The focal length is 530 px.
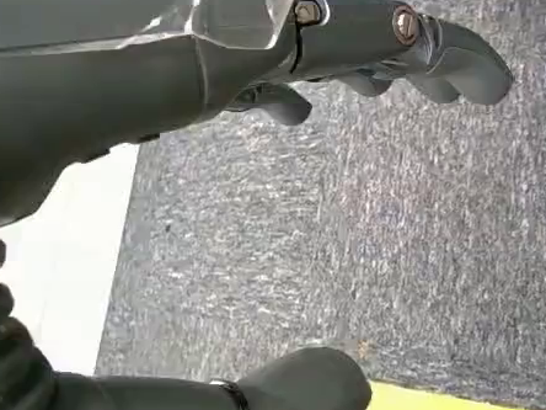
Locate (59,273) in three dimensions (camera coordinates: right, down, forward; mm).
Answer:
(-433, 145, 1192)

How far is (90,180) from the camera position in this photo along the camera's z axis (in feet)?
4.002

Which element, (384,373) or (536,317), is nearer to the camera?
(536,317)

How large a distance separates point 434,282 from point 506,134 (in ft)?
0.689

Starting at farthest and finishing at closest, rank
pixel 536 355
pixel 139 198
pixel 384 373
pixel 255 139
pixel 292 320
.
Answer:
pixel 139 198 > pixel 255 139 > pixel 292 320 > pixel 384 373 > pixel 536 355

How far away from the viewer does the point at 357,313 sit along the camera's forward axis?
0.736 metres

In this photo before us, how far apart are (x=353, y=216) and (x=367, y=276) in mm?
96

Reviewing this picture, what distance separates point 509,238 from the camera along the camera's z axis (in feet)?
1.952

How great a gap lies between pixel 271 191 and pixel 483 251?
1.345 ft

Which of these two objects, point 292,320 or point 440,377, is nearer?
point 440,377

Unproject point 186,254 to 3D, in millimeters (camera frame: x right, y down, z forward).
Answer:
(-159, 95, 1058)

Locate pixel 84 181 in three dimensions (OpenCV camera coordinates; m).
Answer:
(-0.389, -0.048, 1.214)

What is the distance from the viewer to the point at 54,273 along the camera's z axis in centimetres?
118.6

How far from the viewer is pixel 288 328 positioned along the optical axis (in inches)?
32.49

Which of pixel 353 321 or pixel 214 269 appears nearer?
pixel 353 321

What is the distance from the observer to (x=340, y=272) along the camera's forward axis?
0.775 m

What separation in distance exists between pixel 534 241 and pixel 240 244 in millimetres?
521

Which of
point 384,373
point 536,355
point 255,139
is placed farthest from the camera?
point 255,139

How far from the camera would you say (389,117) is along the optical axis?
772 millimetres

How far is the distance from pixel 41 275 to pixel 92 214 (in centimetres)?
15.7

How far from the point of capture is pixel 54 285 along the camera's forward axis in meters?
1.186

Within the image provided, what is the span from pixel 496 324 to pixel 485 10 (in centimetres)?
42.6

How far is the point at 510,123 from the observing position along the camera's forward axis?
2.057ft
